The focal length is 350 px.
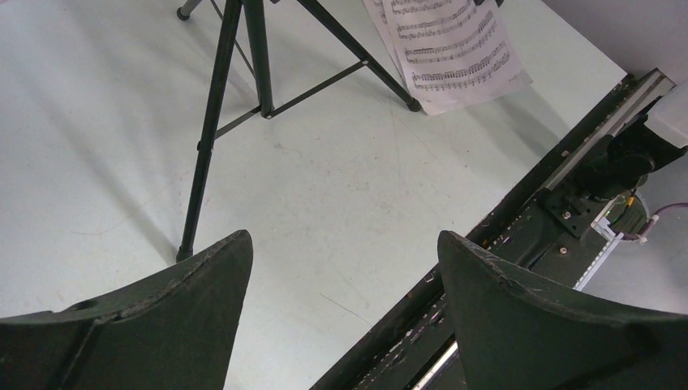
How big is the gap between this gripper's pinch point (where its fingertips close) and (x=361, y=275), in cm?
31.7

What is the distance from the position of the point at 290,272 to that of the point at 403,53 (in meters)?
0.401

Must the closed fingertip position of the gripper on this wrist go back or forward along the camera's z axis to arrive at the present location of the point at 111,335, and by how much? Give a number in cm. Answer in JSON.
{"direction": "back", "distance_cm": 8.8}

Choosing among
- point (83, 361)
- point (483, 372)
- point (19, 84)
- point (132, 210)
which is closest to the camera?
point (83, 361)

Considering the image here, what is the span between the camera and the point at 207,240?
44.1 cm

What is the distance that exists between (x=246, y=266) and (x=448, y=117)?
1.589 feet

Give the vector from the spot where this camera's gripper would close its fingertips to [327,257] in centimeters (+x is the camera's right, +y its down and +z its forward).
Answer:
(-2.2, 6.2, 30.7)

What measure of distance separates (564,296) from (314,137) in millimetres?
456

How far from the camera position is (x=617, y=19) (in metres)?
0.650

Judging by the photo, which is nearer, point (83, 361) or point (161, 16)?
point (83, 361)

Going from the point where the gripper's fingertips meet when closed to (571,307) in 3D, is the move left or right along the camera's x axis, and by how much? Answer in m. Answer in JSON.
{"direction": "right", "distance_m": 0.045}

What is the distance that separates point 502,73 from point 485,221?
26.9 cm

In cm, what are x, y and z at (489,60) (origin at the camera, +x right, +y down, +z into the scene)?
(24.8, -23.4, 59.8)

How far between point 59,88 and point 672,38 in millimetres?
991

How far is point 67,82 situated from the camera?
487 millimetres

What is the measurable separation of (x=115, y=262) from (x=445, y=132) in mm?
487

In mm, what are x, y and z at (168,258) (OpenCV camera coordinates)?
(-219, 77, 428)

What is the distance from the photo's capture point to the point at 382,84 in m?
0.558

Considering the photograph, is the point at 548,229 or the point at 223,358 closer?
the point at 223,358

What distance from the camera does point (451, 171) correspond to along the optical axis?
52.3 cm

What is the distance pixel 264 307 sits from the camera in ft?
1.394

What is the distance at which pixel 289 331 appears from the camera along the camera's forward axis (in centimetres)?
42.0

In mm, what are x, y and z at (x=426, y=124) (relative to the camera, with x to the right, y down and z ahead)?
(126, -112, 544)

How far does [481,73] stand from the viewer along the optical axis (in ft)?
1.931

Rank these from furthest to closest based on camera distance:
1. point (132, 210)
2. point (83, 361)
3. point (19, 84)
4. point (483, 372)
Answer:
1. point (19, 84)
2. point (132, 210)
3. point (483, 372)
4. point (83, 361)

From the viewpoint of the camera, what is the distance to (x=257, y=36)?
13.92 inches

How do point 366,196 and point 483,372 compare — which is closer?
point 483,372
